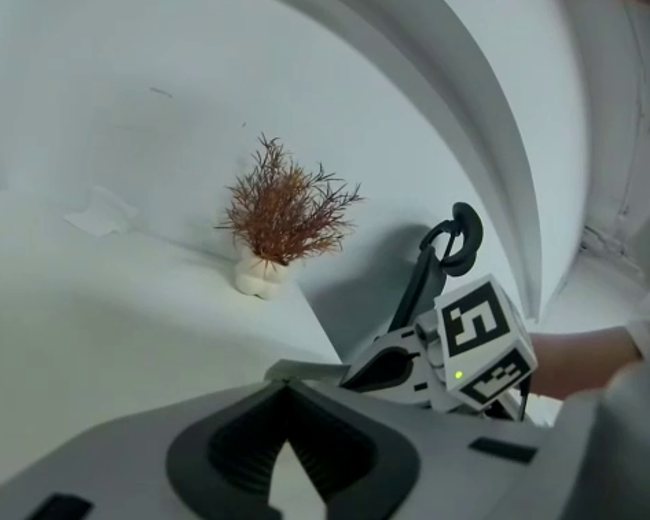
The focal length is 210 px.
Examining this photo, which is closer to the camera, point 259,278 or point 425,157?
point 259,278

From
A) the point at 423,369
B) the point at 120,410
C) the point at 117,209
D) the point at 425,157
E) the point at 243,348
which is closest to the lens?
the point at 120,410

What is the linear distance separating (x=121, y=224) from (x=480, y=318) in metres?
0.562

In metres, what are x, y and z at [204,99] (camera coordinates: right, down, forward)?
(-0.206, -0.301, 0.291)

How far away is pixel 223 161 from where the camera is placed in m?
0.357

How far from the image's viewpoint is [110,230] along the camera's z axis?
269 millimetres

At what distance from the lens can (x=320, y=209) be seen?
36.6 cm

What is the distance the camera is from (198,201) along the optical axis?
36.7 centimetres

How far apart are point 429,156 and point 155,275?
2.305 feet

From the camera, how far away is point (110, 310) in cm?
16.0

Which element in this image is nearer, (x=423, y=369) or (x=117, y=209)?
(x=423, y=369)

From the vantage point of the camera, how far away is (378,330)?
2.671ft

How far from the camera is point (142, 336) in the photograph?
6.49 inches

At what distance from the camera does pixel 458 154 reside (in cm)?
58.5

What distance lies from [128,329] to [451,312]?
0.329m

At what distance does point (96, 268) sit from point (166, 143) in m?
0.257

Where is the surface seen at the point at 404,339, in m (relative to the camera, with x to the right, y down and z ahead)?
(0.092, 0.087, 0.221)

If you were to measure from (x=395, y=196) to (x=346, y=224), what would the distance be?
0.160m

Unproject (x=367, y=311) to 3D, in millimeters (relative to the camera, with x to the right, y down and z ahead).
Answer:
(154, 181, 727)

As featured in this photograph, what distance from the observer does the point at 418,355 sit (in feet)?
0.655

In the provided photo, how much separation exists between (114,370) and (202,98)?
440 millimetres

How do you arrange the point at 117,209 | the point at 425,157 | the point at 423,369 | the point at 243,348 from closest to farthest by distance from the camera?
the point at 423,369, the point at 243,348, the point at 117,209, the point at 425,157

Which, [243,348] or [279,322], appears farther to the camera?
[279,322]
